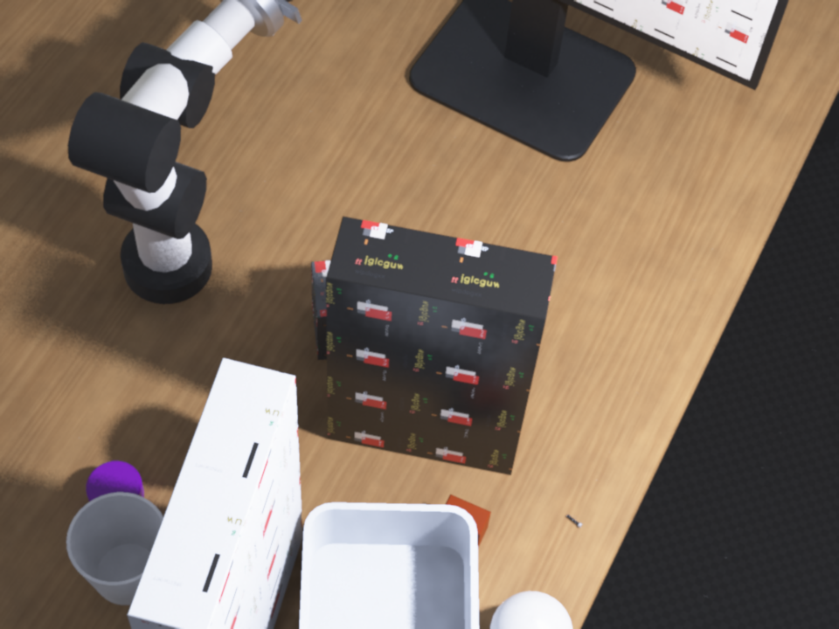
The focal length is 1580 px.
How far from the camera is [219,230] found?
1651mm

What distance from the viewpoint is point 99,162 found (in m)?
1.367

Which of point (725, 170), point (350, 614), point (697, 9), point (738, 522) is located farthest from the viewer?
point (738, 522)

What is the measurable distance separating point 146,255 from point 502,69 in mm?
470

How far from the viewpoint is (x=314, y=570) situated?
1.459m

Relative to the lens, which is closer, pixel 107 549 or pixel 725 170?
pixel 107 549

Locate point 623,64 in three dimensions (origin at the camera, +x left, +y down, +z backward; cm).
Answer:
(-23.1, -28.3, -177.9)

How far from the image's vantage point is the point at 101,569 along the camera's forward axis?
1449 mm

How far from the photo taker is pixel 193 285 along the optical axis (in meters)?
1.588

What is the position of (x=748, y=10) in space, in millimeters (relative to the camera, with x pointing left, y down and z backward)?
(-316, -293, -1513)

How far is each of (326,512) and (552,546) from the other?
22.6 centimetres

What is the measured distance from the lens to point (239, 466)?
1.165 m

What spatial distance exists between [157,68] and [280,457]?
52.6 centimetres

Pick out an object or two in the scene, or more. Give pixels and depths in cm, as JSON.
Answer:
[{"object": "cup", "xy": [114, 542], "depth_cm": 145.5}]

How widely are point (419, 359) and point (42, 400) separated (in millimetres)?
411

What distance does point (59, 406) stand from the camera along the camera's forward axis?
1.537 metres

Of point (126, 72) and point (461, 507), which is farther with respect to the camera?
point (126, 72)

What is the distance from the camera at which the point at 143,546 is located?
1461 mm
